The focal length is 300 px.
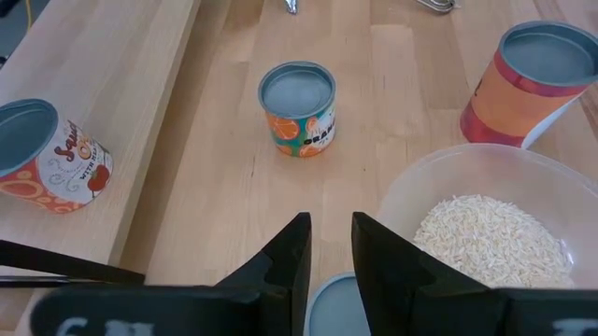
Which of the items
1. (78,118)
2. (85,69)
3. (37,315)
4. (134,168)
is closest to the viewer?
(37,315)

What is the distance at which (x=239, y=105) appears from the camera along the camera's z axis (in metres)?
0.326

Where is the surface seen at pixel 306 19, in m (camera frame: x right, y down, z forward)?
(0.007, -0.195, 0.386)

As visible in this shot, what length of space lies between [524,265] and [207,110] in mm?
311

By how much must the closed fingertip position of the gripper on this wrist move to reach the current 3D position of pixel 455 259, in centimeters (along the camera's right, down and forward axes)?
(10.1, 4.5, 10.8)

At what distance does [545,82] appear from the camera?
196mm

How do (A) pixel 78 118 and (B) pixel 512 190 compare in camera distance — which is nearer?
(B) pixel 512 190

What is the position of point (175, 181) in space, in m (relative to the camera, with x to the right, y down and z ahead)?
(-0.120, 0.010, 0.286)

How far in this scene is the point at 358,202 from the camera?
0.258m

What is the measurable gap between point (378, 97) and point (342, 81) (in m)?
0.044

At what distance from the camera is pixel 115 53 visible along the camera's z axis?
1.046 ft

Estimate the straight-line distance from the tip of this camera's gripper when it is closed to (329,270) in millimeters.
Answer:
137

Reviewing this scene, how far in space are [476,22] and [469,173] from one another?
0.759 ft

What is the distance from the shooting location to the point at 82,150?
0.703ft

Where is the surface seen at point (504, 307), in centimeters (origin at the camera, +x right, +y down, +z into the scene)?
(2.4, 1.6, 3.6)

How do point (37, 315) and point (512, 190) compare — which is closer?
point (37, 315)

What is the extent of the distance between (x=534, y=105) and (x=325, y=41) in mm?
230

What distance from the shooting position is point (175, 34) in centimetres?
32.6

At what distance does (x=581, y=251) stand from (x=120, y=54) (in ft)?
1.427

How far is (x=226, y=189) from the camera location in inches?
10.89

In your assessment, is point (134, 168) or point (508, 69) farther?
point (134, 168)

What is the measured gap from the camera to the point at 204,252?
249mm

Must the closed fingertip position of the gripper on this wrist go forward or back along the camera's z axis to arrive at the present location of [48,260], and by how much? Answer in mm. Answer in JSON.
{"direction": "forward", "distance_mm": 48}

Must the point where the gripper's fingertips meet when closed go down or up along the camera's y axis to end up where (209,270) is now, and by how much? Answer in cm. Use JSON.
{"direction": "down", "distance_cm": 6.0}

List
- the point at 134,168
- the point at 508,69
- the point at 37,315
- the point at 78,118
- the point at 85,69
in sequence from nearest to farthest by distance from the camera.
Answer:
the point at 37,315 < the point at 508,69 < the point at 134,168 < the point at 78,118 < the point at 85,69

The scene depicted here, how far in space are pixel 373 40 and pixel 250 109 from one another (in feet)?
0.552

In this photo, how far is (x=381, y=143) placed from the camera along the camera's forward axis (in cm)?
28.5
